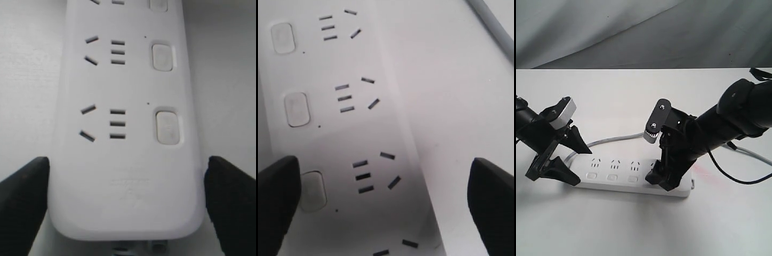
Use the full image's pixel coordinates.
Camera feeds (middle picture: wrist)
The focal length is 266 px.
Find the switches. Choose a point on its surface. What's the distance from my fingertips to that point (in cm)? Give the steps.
Where the fingertips would meet: at (385, 190), depth ≈ 12.0 cm
Switches: at (312, 191), depth ≈ 13.3 cm
Forward = object depth − fingertip depth = 13.3 − 12.0 = 1.3 cm
Right of the fingertips ≈ -3.6 cm
Down from the fingertips ≈ 0.4 cm
Distance = √(forward² + right² + down²) = √(1.3² + (-3.6)² + 0.4²) = 3.8 cm
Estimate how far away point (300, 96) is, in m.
0.15
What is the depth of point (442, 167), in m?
0.17
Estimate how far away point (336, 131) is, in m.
0.14
